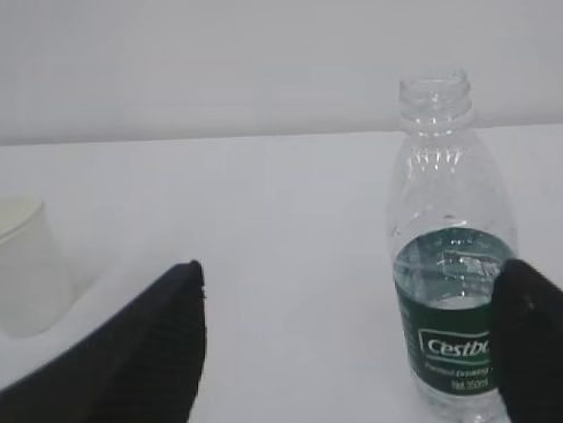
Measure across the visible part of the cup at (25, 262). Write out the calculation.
True size ≈ 9.8 cm
Edge pixels: (25, 197), (25, 337)
Size in the image = 337 - 197 = 140 px
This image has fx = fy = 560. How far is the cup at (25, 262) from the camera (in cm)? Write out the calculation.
Depth = focal length · true size / size in the image = 560 · 9.8 / 140 = 39.2 cm
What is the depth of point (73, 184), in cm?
62.5
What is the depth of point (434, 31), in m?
0.541
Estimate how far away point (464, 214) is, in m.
0.239
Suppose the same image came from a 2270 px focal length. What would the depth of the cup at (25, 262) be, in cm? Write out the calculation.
Depth = focal length · true size / size in the image = 2270 · 9.8 / 140 = 158.9 cm
